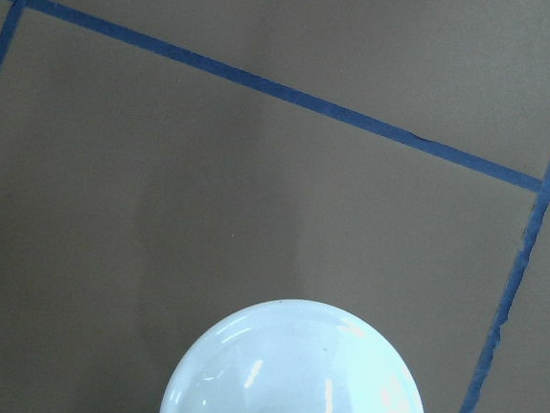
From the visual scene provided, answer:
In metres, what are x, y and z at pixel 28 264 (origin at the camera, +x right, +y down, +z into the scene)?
(-0.172, 0.041, 0.308)

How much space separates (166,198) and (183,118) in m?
0.06

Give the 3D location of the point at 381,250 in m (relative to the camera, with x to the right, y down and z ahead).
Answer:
(0.075, 0.031, 0.315)

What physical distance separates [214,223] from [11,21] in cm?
20.3

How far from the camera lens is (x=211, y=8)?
0.32 meters

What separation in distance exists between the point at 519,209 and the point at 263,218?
0.18 metres

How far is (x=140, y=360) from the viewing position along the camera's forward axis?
309 millimetres

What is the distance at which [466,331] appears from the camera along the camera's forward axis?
315 millimetres

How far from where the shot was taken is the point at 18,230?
0.31 metres

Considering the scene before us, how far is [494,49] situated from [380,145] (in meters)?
0.11

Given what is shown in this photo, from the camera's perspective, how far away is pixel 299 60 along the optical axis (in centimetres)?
31.6

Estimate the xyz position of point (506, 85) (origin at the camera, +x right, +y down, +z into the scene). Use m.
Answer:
(0.165, -0.086, 0.319)

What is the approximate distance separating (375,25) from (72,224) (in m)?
0.26

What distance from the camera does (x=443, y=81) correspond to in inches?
12.53

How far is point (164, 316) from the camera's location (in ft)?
1.02

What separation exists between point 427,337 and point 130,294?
21.0 cm

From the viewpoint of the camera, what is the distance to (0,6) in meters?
0.31

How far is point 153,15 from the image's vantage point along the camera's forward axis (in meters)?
0.31
